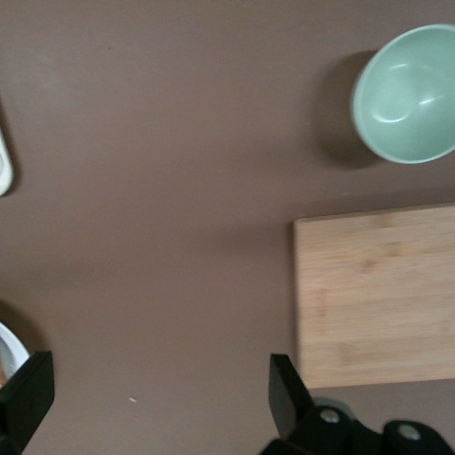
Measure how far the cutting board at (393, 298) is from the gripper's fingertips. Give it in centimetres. 38.7
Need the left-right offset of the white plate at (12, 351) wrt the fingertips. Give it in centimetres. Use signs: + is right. -22.0
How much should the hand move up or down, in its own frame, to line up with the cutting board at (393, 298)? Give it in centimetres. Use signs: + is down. 5.8
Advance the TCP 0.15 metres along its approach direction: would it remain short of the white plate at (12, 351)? yes
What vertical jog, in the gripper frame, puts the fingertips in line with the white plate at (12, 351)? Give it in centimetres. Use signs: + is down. 13.9
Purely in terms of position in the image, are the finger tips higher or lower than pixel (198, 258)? lower
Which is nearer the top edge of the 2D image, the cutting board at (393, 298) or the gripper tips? the cutting board at (393, 298)
